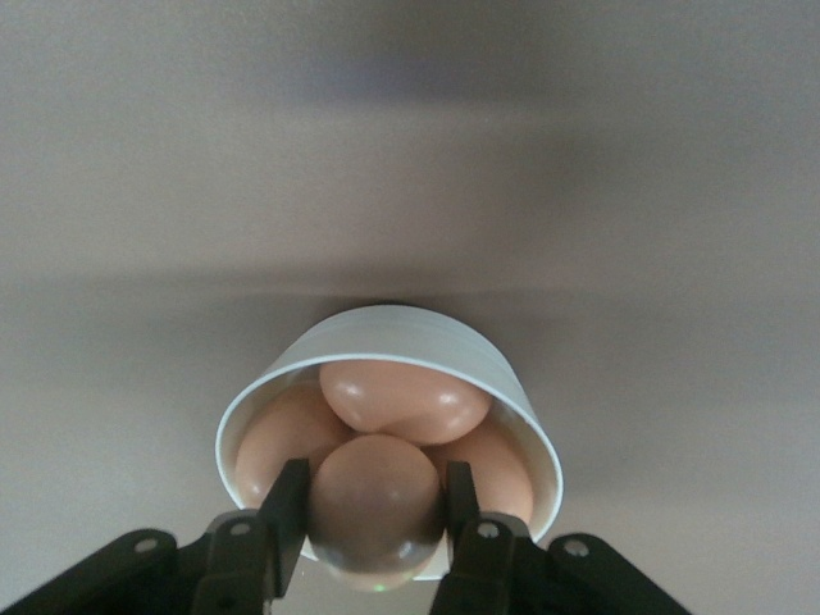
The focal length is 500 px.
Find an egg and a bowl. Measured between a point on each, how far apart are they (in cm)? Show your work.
Egg: at (374, 502), depth ≈ 13.5 cm
Bowl: at (385, 327), depth ≈ 15.7 cm
Difference across the image ≈ 4.7 cm
Depth difference = 15.7 − 13.5 = 2.2 cm
Straight-line distance = √(difference across the image² + depth difference²) = √(4.7² + 2.2²) = 5.2 cm
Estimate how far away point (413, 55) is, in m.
0.136
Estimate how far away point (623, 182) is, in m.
0.150
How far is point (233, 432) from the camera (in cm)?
17.0
